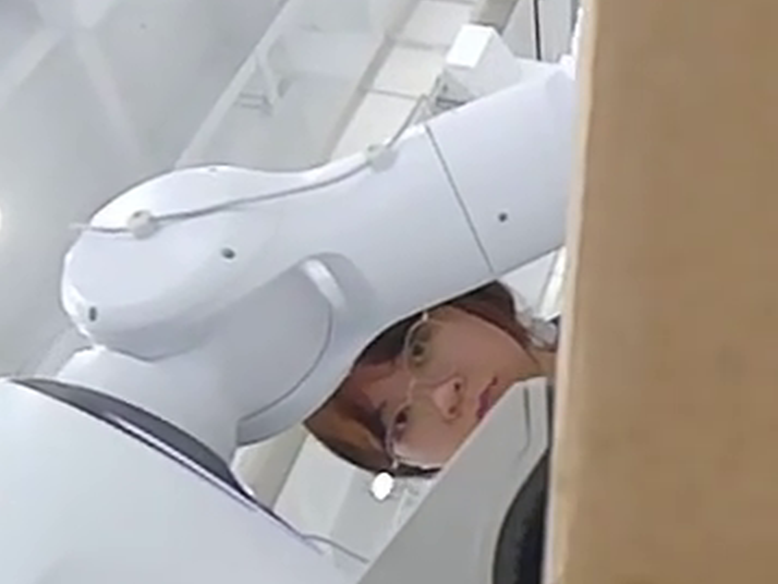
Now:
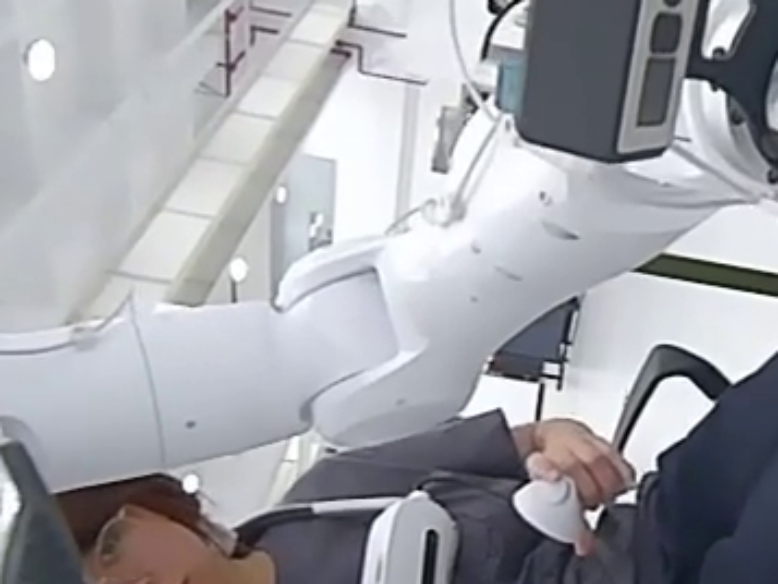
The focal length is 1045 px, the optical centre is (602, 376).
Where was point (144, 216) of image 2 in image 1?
out of view
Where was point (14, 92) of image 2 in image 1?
out of view
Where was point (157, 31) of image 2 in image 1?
out of view
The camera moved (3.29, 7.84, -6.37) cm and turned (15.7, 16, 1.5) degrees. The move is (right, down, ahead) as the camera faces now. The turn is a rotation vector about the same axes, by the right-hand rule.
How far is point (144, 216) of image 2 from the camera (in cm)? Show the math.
Match in image 1: out of view, so can't triangulate
Depth ≈ 669.8 cm
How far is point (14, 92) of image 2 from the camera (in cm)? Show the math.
Match in image 1: out of view, so can't triangulate
Depth ≈ 572.8 cm
